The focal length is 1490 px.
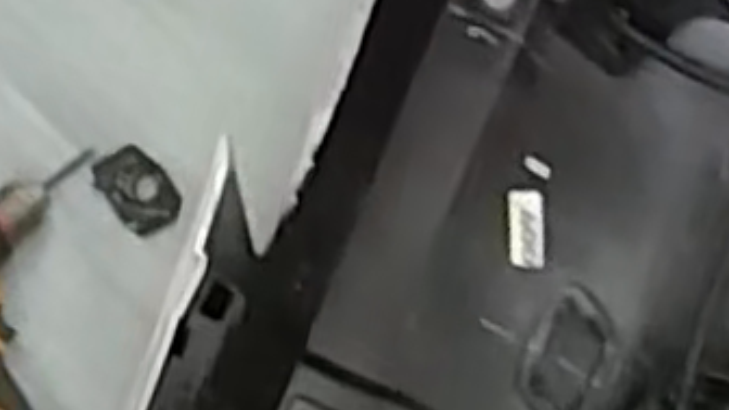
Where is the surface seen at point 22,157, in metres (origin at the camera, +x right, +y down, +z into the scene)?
(-0.243, -0.034, 1.041)

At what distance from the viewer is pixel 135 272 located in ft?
3.405

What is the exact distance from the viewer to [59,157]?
3.428 feet

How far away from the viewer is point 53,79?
1.058 m

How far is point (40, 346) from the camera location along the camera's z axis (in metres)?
1.021

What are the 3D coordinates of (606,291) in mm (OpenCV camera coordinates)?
(153, 55, 971)

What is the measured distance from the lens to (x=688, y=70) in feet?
2.994

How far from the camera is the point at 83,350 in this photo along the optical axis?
3.353 feet

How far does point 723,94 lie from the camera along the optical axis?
91.6 cm

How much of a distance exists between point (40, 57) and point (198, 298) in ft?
0.979

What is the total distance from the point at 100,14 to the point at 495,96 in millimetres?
308

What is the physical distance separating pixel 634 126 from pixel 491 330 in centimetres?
15.9

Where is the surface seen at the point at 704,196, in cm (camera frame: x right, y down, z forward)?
(20.8, -0.6, 94.7)

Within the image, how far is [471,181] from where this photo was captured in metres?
0.974

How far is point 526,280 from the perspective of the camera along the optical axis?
97.3 centimetres

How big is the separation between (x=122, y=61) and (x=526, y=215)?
12.39 inches

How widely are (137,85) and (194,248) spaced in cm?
24.4

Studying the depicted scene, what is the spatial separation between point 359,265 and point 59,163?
0.756 feet
